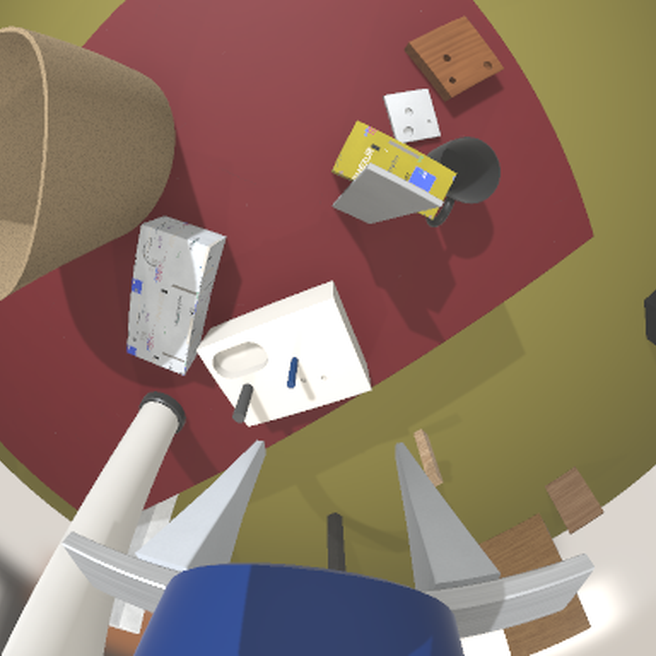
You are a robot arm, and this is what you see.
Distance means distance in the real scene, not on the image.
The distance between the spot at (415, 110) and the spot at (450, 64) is 7.6 centimetres.
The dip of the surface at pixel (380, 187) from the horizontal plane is 77 deg.
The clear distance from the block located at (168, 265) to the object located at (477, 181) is 24.7 centimetres.
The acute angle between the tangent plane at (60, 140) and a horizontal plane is 90 deg.
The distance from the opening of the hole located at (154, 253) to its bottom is 0.3 centimetres.
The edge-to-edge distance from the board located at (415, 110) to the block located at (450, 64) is 1.1 centimetres.
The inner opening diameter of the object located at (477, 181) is 6.9 centimetres.
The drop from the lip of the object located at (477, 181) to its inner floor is 8.0 centimetres.
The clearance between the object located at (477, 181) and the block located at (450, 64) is 5.9 centimetres.
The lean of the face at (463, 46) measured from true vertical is 90 deg.
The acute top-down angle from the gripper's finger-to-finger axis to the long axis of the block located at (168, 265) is 66 deg.
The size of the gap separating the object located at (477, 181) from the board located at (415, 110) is 1.4 centimetres.
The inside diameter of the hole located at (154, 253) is 3.3 centimetres.
